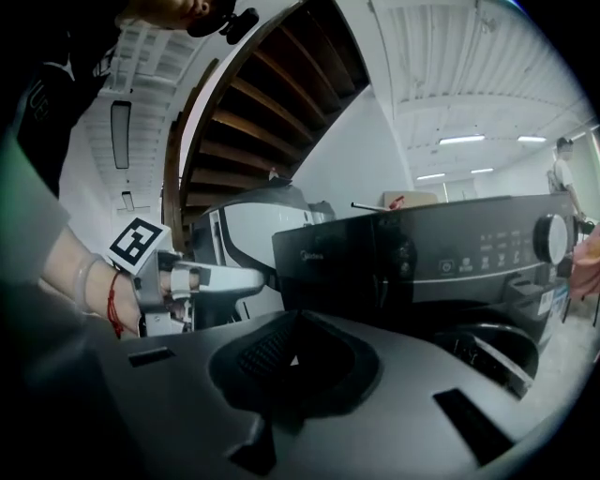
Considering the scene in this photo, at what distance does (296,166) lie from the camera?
175.7 cm

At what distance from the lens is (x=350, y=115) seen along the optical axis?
52.43 inches

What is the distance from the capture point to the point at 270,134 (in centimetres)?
122.2

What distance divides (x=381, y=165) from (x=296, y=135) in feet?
3.295

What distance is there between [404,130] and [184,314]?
3.858m

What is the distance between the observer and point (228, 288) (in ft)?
0.456

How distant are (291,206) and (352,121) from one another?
1.642 metres

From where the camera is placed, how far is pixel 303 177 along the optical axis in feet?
5.794

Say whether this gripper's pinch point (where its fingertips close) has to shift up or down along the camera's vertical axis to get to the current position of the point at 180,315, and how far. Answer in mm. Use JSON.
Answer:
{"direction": "down", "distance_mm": 30}

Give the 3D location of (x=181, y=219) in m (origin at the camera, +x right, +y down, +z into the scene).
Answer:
(-1.199, -0.223, 1.146)

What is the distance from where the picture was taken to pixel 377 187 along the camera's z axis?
4.583 ft

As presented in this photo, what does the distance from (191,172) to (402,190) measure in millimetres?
2036

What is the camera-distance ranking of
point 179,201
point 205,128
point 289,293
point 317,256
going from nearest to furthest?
1. point 317,256
2. point 289,293
3. point 205,128
4. point 179,201

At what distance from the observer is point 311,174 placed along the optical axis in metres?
1.707

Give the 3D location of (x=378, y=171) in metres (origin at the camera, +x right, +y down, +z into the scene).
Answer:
(0.853, -0.792, 1.359)

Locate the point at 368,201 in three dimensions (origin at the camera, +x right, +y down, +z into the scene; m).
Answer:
(0.756, -0.462, 1.463)

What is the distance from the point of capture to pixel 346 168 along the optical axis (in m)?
1.502

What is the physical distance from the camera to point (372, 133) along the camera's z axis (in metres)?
1.286

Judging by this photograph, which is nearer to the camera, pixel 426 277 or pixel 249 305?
pixel 426 277

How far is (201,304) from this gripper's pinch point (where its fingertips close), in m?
0.128

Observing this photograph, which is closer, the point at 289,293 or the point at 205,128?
the point at 289,293

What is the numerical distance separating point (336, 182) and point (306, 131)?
69.7cm

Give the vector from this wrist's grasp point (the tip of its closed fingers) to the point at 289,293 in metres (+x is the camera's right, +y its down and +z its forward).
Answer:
(-0.018, 0.053, 0.171)

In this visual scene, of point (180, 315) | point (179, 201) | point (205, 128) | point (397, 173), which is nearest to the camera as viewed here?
point (180, 315)

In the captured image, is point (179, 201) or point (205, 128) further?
point (179, 201)

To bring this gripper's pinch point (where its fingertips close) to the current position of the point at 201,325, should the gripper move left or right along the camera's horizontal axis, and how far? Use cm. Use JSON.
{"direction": "left", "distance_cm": 12.2}

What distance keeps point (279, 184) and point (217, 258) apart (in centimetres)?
47.4
